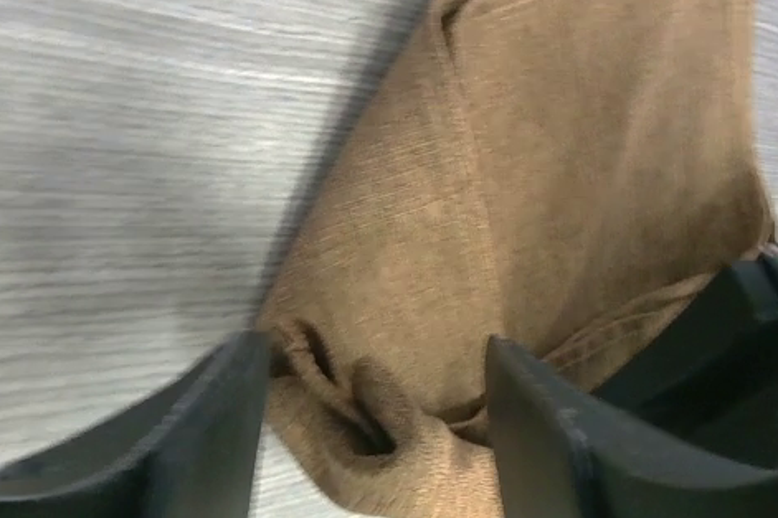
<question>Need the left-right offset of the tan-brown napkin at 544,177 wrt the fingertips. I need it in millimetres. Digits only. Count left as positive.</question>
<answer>-60</answer>
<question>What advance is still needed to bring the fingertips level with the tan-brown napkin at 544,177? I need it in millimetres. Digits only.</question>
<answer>93</answer>
